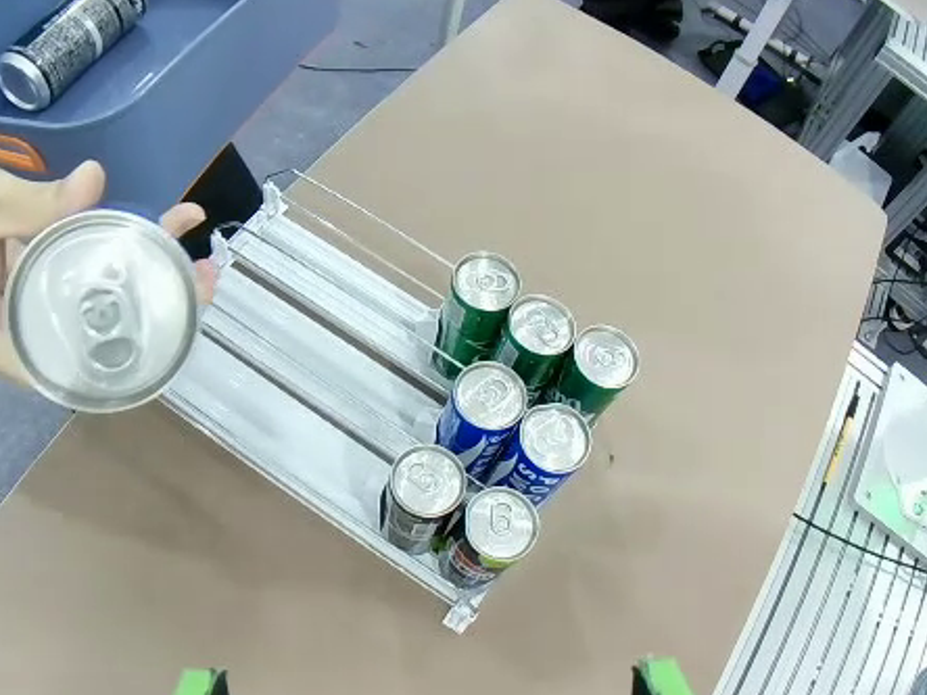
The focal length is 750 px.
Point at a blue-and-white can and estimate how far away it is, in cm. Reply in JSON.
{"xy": [487, 401], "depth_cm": 50.9}
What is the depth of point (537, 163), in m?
0.780
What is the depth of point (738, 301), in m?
0.757
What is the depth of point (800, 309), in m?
0.769
